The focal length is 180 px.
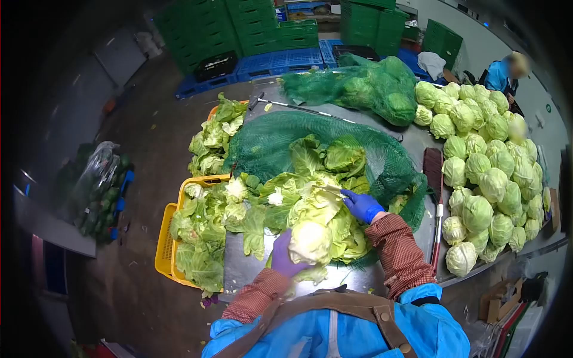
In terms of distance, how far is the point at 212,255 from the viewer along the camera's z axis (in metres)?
0.763

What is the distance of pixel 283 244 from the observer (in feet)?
1.524

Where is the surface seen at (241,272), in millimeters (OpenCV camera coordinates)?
(-179, 276, 566)

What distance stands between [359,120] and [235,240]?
717mm

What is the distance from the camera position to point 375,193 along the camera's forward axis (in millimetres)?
457

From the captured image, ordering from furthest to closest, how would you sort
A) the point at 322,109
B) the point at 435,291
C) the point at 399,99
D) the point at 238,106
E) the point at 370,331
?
the point at 238,106
the point at 322,109
the point at 399,99
the point at 435,291
the point at 370,331

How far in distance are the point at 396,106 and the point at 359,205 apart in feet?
1.573

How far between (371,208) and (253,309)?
0.372 m

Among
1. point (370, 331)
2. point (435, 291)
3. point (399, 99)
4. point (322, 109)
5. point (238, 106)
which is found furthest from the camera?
point (238, 106)

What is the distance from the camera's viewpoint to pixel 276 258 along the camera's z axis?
18.33 inches

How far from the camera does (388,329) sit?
17.7cm

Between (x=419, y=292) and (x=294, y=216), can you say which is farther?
(x=294, y=216)

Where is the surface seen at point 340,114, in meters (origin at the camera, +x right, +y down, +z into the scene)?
(0.205, -0.347, 0.764)

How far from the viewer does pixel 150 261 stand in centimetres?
145.9

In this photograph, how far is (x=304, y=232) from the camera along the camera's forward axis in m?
0.450

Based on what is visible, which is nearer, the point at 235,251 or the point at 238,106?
the point at 235,251

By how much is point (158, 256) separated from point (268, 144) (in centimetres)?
143.8

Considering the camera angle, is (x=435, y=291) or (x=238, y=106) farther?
(x=238, y=106)

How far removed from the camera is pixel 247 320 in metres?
0.329

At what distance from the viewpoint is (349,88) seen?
68.7cm

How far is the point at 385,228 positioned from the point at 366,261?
0.213m

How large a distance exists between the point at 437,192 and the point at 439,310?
0.507 m

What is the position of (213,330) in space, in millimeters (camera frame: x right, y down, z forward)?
(-185, 318, 298)
